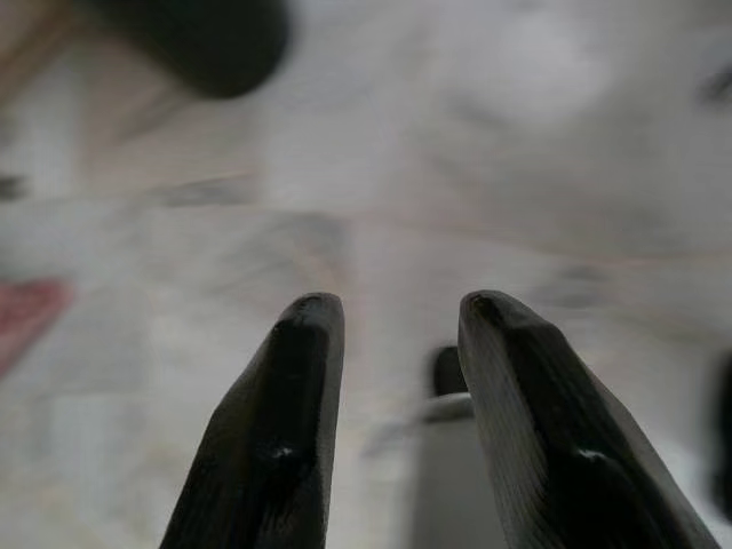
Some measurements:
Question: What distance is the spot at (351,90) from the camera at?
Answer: It's roughly 29.1 inches from the lens.

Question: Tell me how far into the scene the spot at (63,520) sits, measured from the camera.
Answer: I'd say 29.8 inches.

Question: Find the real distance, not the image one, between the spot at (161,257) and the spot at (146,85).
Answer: That's roughly 12.1 inches.

